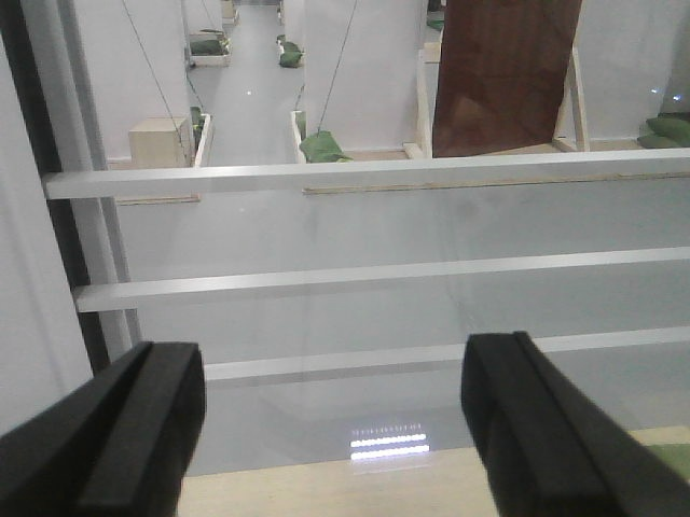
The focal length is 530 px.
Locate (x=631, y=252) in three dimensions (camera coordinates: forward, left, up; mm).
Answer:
(357, -198, -11)

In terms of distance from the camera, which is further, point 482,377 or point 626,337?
point 626,337

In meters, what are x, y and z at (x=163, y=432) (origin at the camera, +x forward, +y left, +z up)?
(0.088, 0.028, -0.032)

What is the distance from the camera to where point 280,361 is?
0.376 metres

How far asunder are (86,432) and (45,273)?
9.38 inches

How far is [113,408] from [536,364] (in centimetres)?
7.6

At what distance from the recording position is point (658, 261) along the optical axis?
367 millimetres

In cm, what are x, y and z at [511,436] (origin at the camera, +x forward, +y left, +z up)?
(8.6, -2.9, -3.2)

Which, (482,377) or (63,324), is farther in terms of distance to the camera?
(63,324)

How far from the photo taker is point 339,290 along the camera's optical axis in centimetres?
34.0

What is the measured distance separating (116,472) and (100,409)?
13 mm

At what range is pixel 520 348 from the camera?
106 millimetres

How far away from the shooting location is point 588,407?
89 mm

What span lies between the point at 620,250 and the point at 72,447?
35.9 centimetres

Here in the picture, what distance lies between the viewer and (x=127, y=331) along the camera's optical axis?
335 millimetres

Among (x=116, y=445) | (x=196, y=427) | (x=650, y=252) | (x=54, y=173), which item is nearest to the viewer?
(x=116, y=445)

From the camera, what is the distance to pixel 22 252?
0.283m

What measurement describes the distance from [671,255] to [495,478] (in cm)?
33.3

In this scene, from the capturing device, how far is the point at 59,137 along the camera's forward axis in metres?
0.279

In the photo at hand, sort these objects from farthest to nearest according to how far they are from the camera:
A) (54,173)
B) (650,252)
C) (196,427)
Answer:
(650,252) → (54,173) → (196,427)

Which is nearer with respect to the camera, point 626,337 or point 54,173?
point 54,173

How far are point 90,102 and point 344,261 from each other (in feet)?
0.607

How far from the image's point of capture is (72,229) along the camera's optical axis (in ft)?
0.972
